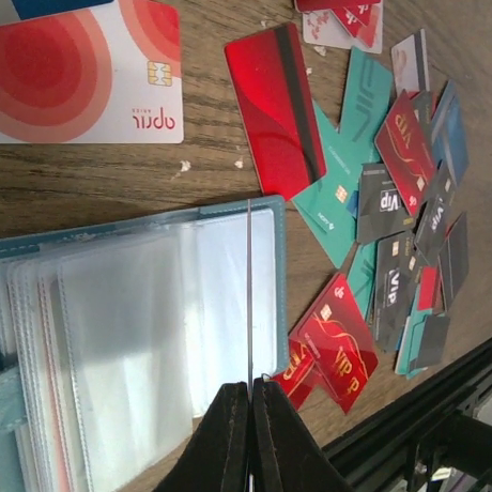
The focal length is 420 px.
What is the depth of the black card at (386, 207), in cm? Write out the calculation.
Physical span ≈ 5.3 cm
Opposite edges: (386, 166), (386, 236)
Apparent span = 236 - 166 = 70 px
Distance = focal length · physical span / apparent span = 420 · 5.3 / 70 = 31.8 cm
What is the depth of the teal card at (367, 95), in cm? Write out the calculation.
Physical span ≈ 6.5 cm
Opposite edges: (357, 159), (373, 59)
Apparent span = √((373 - 357)² + (159 - 59)²) = 101 px
Distance = focal length · physical span / apparent span = 420 · 6.5 / 101 = 27.0 cm
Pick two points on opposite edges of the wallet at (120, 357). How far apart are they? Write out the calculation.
Physical span ≈ 9.9 cm
Opposite edges: (100, 224), (139, 473)
Apparent span = √((139 - 100)² + (473 - 224)²) = 252 px
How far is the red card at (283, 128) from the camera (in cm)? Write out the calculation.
Physical span ≈ 8.4 cm
Opposite edges: (259, 33), (300, 190)
Apparent span = √((300 - 259)² + (190 - 33)²) = 162 px
Distance = focal length · physical span / apparent span = 420 · 8.4 / 162 = 21.8 cm
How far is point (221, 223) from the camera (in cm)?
19.4
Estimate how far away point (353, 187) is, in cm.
27.9
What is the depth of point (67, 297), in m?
0.133
